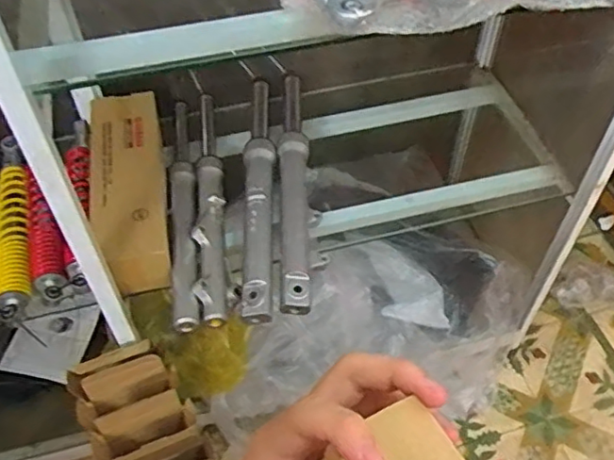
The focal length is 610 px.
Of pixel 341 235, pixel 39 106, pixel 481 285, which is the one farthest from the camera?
pixel 481 285

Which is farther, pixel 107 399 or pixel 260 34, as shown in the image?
pixel 107 399

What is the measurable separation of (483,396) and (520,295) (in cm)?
24.2

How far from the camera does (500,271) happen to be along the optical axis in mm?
1087

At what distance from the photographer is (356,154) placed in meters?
1.245

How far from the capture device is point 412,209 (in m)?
0.971

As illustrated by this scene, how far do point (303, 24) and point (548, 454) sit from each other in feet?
3.169

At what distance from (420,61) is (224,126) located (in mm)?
387

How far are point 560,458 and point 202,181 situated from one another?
33.97 inches

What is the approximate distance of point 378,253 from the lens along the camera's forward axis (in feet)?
3.739

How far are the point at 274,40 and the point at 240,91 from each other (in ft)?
1.467

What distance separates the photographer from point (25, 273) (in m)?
0.819

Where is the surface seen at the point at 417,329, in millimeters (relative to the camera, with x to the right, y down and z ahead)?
(209, 188, 1153)

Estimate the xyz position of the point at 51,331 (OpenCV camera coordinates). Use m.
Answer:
(-0.492, 0.195, 1.173)

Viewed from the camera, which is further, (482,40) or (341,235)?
(482,40)

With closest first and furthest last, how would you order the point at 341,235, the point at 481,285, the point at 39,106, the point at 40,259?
the point at 39,106 < the point at 40,259 < the point at 341,235 < the point at 481,285

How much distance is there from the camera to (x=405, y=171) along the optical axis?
1.314 metres

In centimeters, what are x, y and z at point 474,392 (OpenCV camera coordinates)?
(33.6, 32.5, 121.7)

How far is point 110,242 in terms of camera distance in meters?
0.807

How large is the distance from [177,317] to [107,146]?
30.9 cm

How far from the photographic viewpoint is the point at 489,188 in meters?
0.995

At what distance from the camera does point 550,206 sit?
3.655ft

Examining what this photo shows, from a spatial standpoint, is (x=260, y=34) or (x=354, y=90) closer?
(x=260, y=34)
